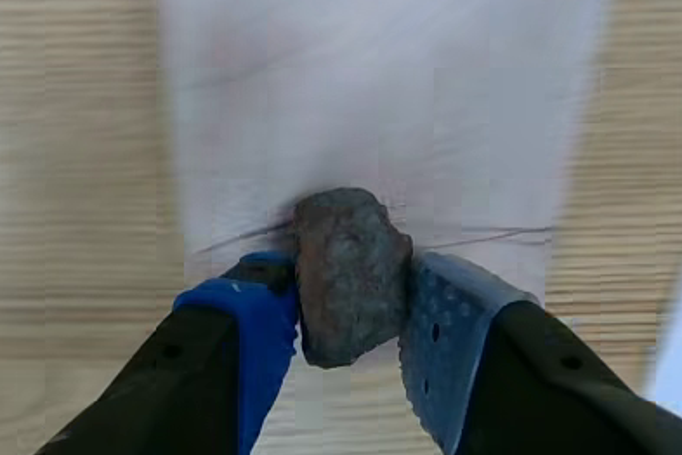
Does the brownish mineral measure less than 0.012 m from side to side? Answer yes or no.
=> No
Length of the straight line joining the white streak plate located at (389,72) and the brownish mineral located at (351,271)?
=> The distance separating the white streak plate and the brownish mineral is roughly 0.041 m.
which is nearer, the white streak plate or the brownish mineral
=> Looking at the white streak plate and the brownish mineral, the camera sits closer to the white streak plate.
